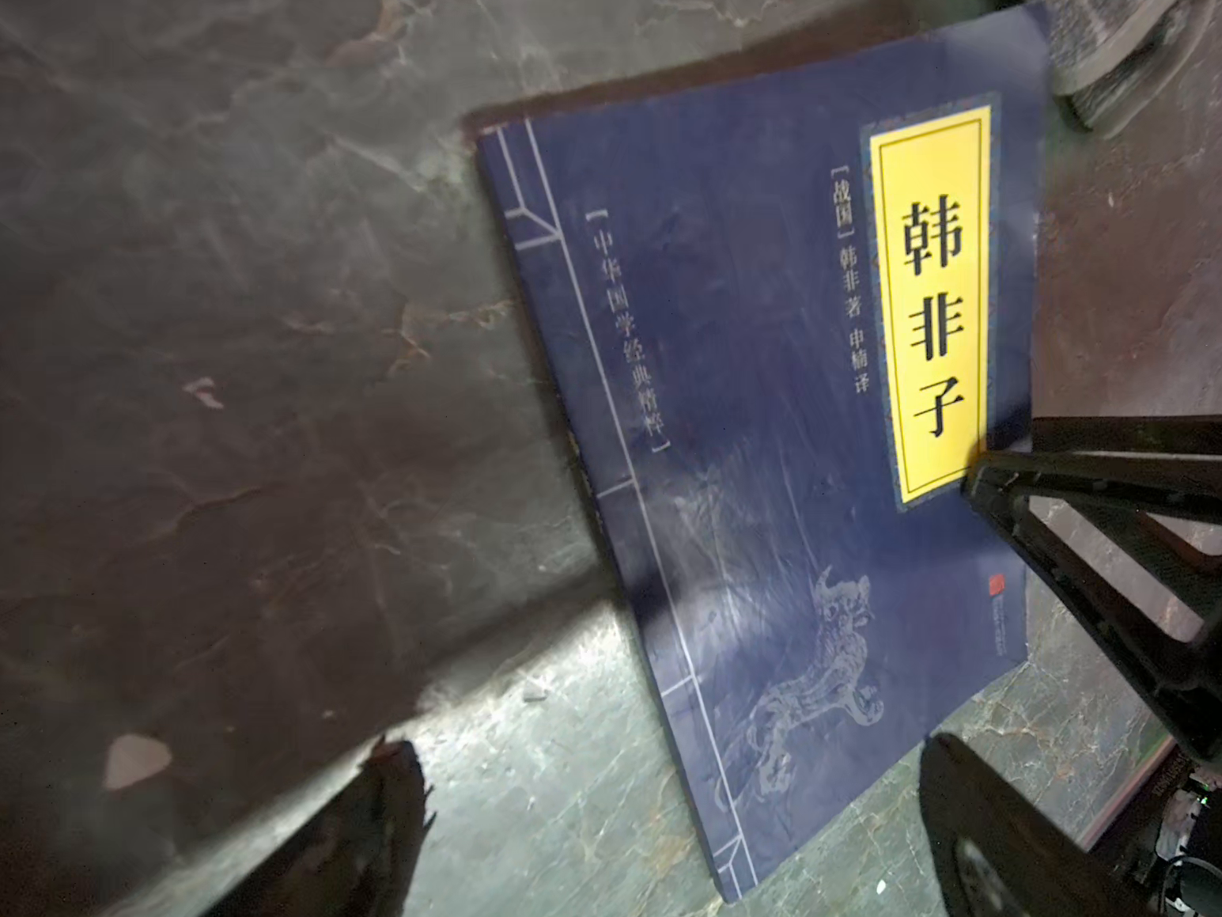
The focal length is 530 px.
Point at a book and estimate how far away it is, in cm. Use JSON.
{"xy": [776, 236], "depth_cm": 12.3}
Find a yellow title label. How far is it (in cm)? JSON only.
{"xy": [928, 161], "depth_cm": 13.3}
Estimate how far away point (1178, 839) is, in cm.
27.6
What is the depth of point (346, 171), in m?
0.095
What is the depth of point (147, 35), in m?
0.081
